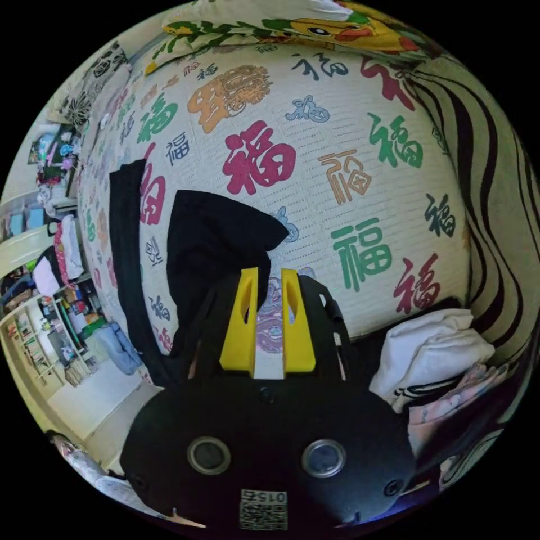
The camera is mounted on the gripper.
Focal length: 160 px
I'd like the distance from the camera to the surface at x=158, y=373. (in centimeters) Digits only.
41.7
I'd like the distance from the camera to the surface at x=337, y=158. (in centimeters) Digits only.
15.5
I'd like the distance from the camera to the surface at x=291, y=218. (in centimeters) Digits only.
18.8
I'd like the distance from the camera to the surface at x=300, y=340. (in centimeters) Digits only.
6.9
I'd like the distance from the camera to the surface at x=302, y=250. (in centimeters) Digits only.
19.6
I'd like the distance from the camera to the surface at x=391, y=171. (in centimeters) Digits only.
14.2
